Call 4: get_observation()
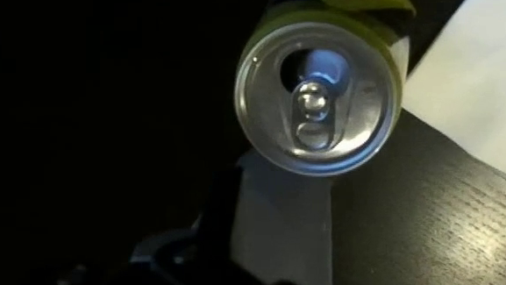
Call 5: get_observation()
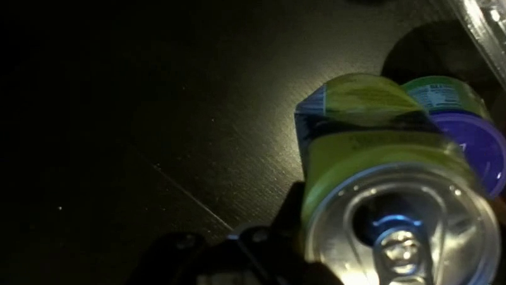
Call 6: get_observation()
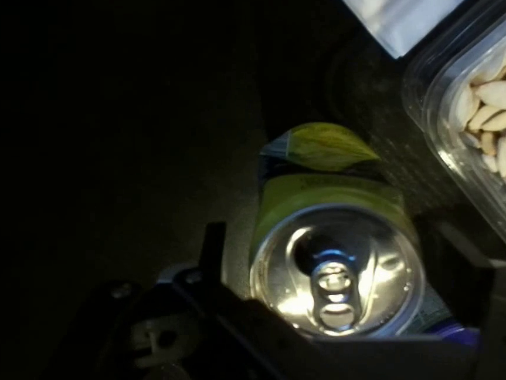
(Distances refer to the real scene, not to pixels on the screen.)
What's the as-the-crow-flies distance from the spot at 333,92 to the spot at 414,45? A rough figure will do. 2 inches
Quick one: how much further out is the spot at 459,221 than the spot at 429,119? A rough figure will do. 3 inches
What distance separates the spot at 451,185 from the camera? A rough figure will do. 11 inches
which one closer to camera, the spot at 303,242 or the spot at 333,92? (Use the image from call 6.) The spot at 303,242
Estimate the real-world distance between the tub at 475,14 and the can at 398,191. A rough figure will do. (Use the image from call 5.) 7 inches
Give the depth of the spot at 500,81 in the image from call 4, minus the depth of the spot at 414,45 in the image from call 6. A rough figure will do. 4 inches
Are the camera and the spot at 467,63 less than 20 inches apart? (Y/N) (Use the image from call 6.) Y
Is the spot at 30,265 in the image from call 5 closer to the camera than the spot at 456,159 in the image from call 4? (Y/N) N
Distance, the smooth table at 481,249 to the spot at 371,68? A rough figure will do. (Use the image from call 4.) 8 inches
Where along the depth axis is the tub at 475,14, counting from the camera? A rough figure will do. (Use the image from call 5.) 10 inches
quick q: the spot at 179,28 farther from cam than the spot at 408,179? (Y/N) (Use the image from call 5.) Y
